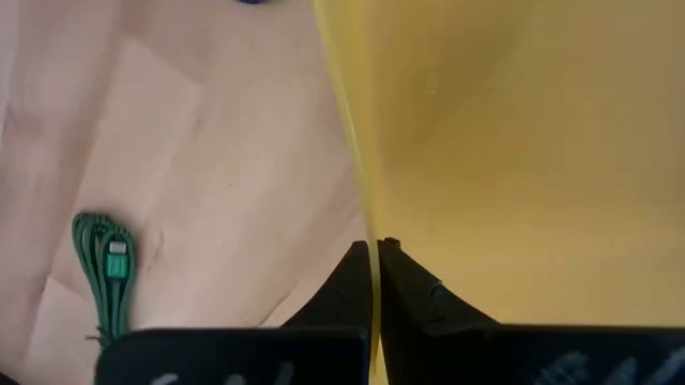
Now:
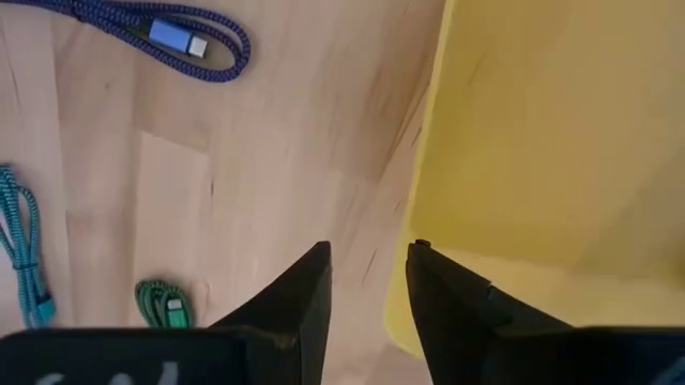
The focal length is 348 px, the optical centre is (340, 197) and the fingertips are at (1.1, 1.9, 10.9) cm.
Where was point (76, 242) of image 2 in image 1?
[12, 148]
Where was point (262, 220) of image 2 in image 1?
[244, 178]
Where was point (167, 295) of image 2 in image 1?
[111, 235]
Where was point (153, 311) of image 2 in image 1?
[90, 249]
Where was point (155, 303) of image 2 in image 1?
[95, 240]
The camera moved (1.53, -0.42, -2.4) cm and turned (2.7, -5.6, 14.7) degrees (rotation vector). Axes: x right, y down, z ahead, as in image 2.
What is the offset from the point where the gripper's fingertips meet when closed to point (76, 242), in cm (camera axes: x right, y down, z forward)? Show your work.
Same point in image 1: (12, 148)
Lens distortion: small
Without the rotation = (12, 148) rotated by (-2.7, 5.6, -14.7) degrees = (71, 241)
Shift in x = 71 - 76 = -5 px, too small to triangulate
Depth ≈ 24.2 cm
Right of the camera ≈ -18.6 cm
Down from the camera ≈ 3.2 cm
From the fingertips = (right, down, depth) - fingertips = (-18.6, 3.2, 24.2) - (1.1, 1.9, 10.9) = (-19.7, 1.3, 13.3) cm
Is that point where the fingertips would close? no
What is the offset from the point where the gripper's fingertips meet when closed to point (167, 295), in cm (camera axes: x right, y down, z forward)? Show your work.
Same point in image 1: (111, 235)
Lens distortion: small
Without the rotation = (111, 235) rotated by (-2.7, 5.6, -14.7) degrees = (173, 299)
Shift in x = 173 - 167 = 6 px, too small to triangulate
Depth ≈ 23.8 cm
Right of the camera ≈ -12.0 cm
Down from the camera ≈ 6.8 cm
From the fingertips = (right, down, depth) - fingertips = (-12.0, 6.8, 23.8) - (1.1, 1.9, 10.9) = (-13.1, 4.9, 12.9) cm
Is that point where the fingertips would close? no
